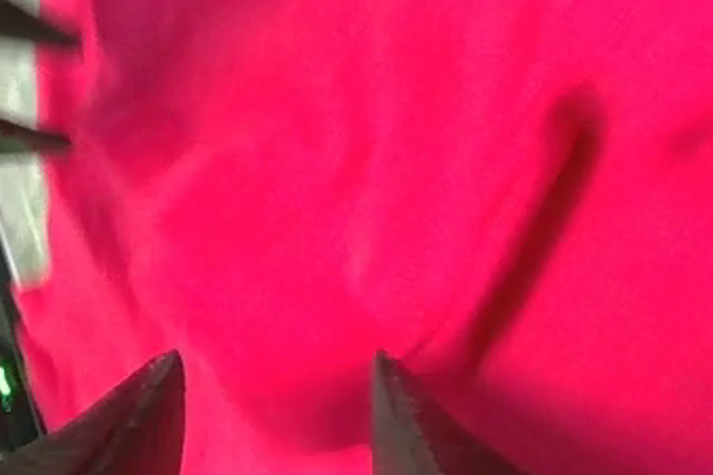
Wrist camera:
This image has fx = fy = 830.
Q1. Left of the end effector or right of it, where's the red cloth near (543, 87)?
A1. Relative to my fingers, the red cloth near (543, 87) is on my right.

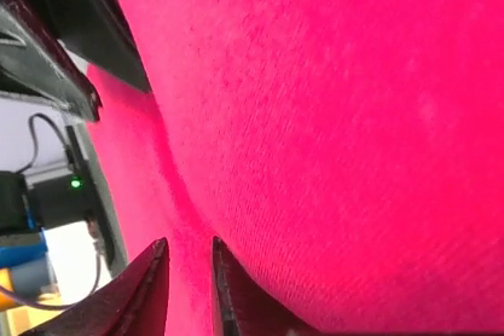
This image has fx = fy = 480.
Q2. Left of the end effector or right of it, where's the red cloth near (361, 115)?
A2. Relative to my fingers, the red cloth near (361, 115) is on my right.

